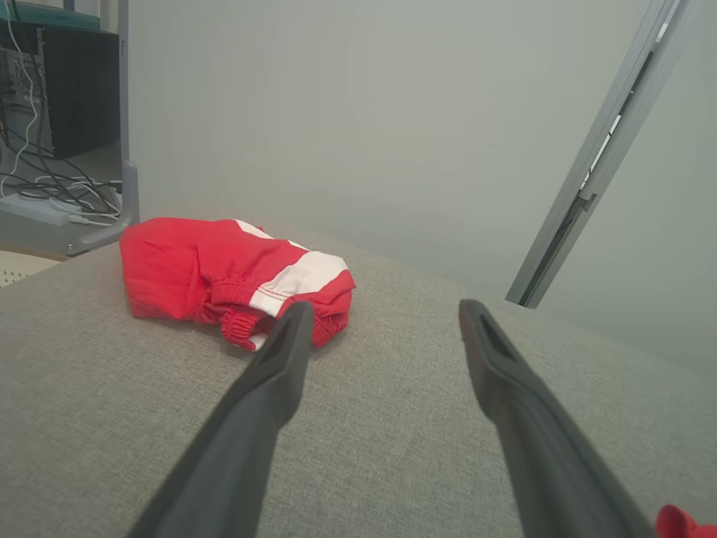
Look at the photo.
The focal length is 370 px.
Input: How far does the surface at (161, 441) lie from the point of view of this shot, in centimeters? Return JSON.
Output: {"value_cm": 20.7}
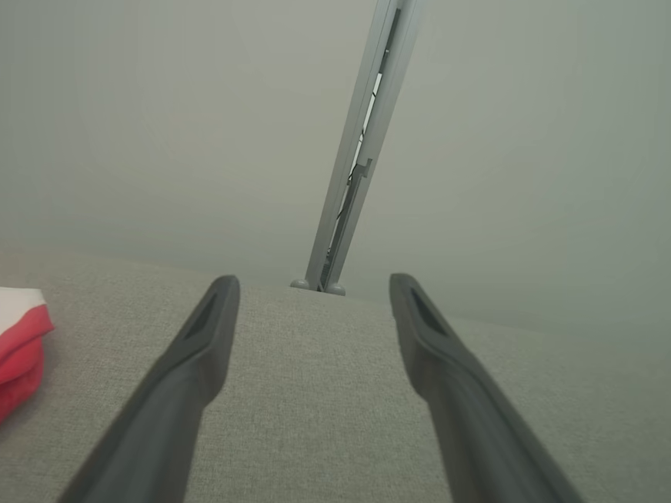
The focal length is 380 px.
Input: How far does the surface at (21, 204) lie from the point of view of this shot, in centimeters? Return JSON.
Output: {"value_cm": 64.2}
